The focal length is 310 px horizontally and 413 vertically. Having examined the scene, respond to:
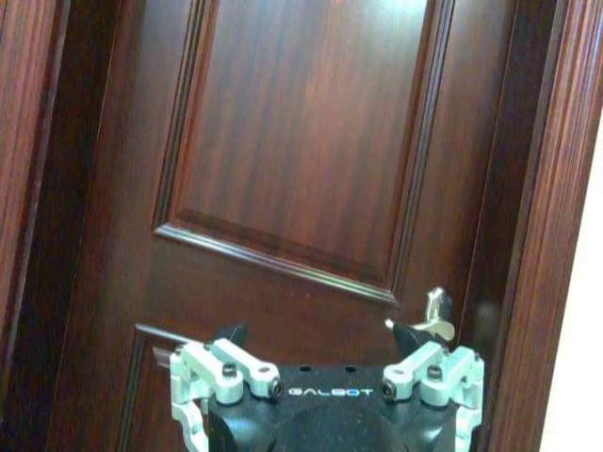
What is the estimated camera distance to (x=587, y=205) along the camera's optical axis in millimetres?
439

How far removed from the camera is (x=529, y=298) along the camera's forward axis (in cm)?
43.1

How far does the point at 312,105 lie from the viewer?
0.52 metres

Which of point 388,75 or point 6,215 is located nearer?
point 6,215

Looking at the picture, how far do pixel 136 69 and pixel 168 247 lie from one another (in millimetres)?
229

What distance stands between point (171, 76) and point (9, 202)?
25.8 cm

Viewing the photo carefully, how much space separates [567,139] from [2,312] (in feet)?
2.55

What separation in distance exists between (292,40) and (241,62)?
0.09m

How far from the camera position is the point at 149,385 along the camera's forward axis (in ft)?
1.67

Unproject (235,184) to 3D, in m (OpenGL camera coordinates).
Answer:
(-0.119, 0.056, -0.517)

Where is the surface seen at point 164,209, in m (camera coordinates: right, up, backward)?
(-0.238, 0.023, -0.516)

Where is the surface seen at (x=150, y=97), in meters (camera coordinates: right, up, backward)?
(-0.260, 0.164, -0.512)

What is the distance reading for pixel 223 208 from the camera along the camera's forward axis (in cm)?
51.7

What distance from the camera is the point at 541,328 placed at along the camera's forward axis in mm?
430

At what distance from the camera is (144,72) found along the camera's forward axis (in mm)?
510

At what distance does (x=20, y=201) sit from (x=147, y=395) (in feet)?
0.92

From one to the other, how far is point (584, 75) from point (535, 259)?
205mm

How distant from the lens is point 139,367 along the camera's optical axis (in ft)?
1.68

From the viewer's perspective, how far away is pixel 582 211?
0.44 meters
